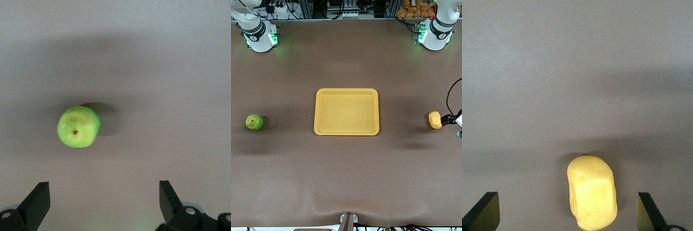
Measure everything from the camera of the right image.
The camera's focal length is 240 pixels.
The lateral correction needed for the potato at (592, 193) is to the right.
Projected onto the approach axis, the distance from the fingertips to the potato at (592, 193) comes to 0.06m.
